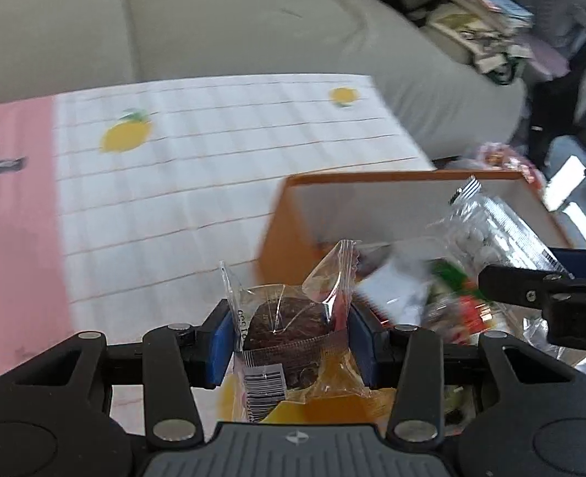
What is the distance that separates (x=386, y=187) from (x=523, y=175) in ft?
0.642

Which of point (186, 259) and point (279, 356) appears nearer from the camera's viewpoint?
point (279, 356)

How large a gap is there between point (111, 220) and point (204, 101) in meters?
0.226

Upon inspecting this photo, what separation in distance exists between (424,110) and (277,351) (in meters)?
0.829

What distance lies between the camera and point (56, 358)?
80mm

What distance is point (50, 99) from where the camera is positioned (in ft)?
1.450

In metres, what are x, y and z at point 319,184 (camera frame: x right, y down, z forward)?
(0.020, -0.041, 0.309)

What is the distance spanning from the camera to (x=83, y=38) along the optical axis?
0.536 m

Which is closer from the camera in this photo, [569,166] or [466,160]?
[466,160]

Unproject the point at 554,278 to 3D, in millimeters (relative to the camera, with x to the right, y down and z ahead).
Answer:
(105, 18, 140)

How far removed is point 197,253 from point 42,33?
48.8cm

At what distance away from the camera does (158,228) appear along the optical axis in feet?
1.244

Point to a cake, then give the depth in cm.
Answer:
(289, 330), 13.8 cm

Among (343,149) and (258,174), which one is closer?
(258,174)

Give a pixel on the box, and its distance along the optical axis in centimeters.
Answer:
[289, 226], 29.7 centimeters

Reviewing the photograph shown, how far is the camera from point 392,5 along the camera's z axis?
0.931 m

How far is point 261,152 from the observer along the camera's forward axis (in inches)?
18.85

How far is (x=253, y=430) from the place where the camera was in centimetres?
6.3

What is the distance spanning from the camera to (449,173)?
36.2cm
